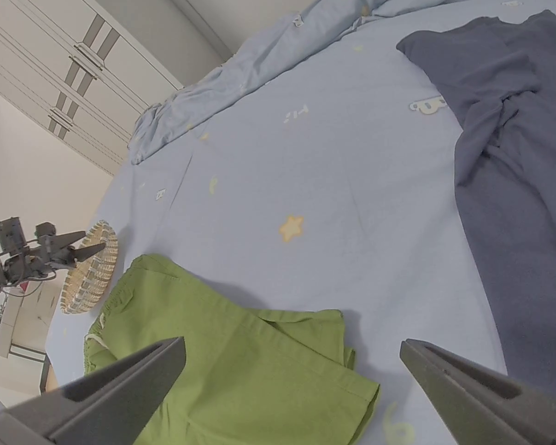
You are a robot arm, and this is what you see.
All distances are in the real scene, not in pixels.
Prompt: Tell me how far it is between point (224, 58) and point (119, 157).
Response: Roughly 48.1 inches

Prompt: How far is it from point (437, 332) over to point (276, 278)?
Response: Roughly 6.4 inches

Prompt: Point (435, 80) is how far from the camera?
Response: Roughly 9.8 inches

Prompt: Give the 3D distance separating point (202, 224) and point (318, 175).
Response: Roughly 8.4 inches

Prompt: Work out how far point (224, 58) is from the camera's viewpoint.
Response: Roughly 57.7 inches

